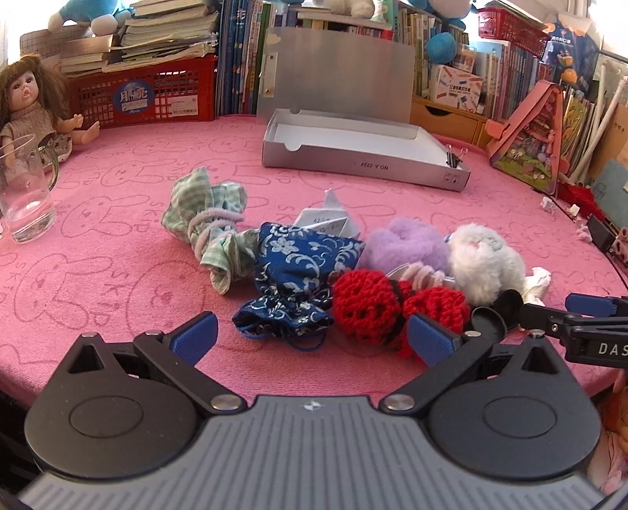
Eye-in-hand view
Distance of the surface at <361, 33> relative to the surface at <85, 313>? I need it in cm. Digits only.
69.2
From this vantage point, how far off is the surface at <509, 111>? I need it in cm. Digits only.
59.3
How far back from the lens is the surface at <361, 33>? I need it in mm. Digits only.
495
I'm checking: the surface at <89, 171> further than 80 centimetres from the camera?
no
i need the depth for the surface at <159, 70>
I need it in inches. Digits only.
18.0
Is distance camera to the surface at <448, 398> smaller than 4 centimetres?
no
